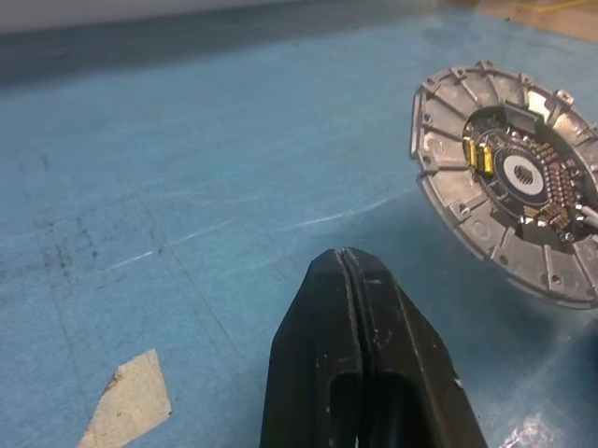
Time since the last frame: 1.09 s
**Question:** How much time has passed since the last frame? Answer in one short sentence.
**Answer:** 1.09 s have passed since the last frame.

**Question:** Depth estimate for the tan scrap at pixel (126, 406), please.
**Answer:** 4.4 inches

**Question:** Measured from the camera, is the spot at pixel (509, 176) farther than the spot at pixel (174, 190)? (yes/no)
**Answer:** no

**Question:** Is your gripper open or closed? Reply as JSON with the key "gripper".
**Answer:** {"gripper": "closed"}

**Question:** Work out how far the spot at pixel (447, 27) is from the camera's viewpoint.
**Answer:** 17.7 inches

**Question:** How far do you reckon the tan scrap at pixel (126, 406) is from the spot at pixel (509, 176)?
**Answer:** 5.7 inches

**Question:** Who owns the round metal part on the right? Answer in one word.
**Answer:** Unknown

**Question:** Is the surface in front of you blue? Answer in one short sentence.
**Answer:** Yes, the surface is blue.

